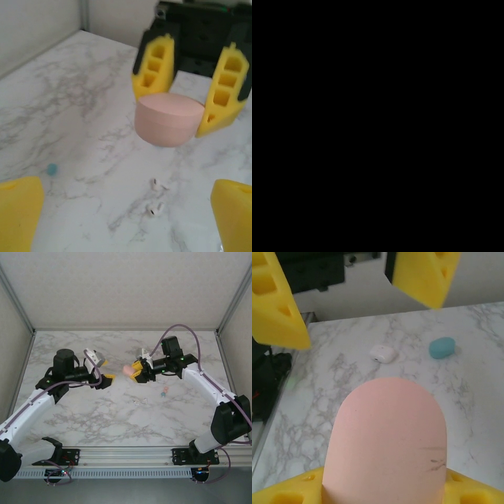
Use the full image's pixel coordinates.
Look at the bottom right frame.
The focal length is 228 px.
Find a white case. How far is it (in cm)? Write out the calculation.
Pixel: (384, 353)
Edges: (371, 349), (394, 358)
Apparent span = sqrt((394 - 371)^2 + (358 - 349)^2) = 25 px
True span ≈ 5.5 cm
Depth = focal length * true span / apparent span = 228 * 5.5 / 25 = 50.2 cm
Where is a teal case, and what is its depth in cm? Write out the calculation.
Pixel: (442, 346)
Edges: (428, 351), (455, 344)
Apparent span = sqrt((455 - 428)^2 + (351 - 344)^2) = 28 px
True span ≈ 5.8 cm
Depth = focal length * true span / apparent span = 228 * 5.8 / 28 = 47.2 cm
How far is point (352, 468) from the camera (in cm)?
7.3
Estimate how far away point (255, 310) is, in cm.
10.5
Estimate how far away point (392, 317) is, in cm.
63.7
